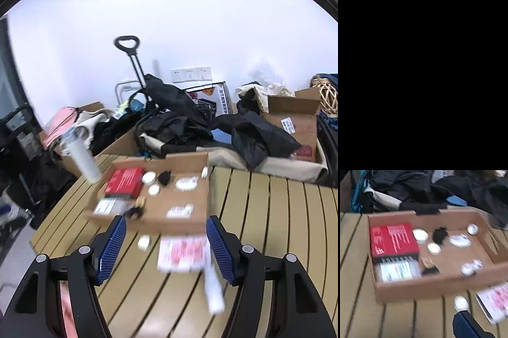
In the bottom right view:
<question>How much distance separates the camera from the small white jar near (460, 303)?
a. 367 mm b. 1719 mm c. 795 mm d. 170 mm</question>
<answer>a. 367 mm</answer>
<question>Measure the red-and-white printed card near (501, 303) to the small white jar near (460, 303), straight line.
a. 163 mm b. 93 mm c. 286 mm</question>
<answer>b. 93 mm</answer>
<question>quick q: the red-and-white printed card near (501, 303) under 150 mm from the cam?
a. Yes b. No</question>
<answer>b. No</answer>
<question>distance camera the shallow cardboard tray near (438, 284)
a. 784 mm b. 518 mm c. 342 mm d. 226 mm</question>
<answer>c. 342 mm</answer>
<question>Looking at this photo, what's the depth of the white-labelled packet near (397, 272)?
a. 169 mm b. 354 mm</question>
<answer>b. 354 mm</answer>
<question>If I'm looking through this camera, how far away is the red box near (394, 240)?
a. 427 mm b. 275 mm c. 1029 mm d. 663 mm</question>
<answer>a. 427 mm</answer>
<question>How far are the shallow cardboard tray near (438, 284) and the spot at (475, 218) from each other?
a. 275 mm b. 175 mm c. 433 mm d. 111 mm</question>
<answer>a. 275 mm</answer>
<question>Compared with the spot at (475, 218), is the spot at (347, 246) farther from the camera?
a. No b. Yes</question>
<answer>a. No</answer>
